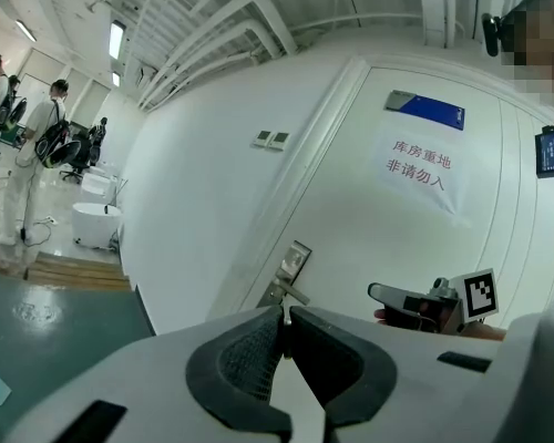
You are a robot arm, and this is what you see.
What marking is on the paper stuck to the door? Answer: Red Chinese characters
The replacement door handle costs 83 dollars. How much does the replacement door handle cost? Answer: The replacement door handle costs 83 dollars.
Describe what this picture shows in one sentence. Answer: A wide-angle view past a dark gripper shows a white door with a metal handle and a paper sign, a hand-held device on the right, and a person standing in a room on the left.
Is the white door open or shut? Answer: The white door is shut.
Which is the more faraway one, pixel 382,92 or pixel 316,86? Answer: pixel 316,86
